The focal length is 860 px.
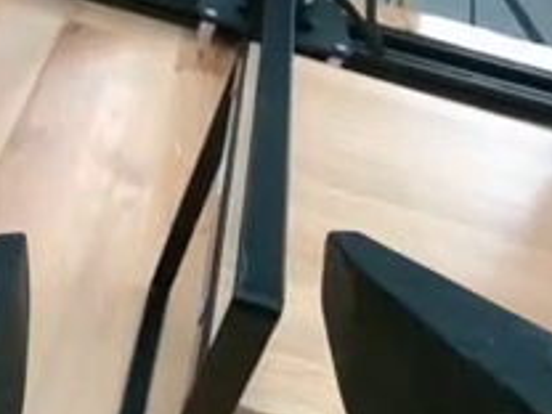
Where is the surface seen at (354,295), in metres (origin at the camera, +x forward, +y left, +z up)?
(0.100, -0.008, -0.010)

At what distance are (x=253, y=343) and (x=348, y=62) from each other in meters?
0.547

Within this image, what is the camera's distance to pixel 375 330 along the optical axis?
96 mm

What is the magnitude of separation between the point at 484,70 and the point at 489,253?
0.519m

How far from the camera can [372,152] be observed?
1.069 ft

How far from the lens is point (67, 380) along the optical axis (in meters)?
0.378

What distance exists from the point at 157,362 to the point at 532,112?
0.459 metres

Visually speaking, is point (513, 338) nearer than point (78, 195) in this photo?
Yes

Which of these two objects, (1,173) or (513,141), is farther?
(1,173)

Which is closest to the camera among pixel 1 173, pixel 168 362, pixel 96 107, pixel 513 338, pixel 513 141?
pixel 513 338

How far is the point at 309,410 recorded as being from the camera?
0.213m

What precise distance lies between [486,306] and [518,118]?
690 mm

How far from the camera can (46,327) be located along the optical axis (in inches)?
15.59

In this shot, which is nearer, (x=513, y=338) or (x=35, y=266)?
(x=513, y=338)

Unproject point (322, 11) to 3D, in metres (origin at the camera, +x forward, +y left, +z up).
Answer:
(0.712, -0.036, 0.159)

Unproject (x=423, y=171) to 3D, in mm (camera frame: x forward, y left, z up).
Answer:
(325, -51, 14)

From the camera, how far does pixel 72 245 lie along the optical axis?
1.464 feet

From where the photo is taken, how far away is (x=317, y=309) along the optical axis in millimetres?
243

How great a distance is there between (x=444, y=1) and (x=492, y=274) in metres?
3.256

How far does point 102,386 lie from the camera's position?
1.256 ft

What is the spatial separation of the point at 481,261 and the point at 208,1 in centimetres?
45.5

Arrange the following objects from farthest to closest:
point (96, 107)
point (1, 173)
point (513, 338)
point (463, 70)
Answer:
point (463, 70), point (96, 107), point (1, 173), point (513, 338)

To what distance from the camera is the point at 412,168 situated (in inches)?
12.76
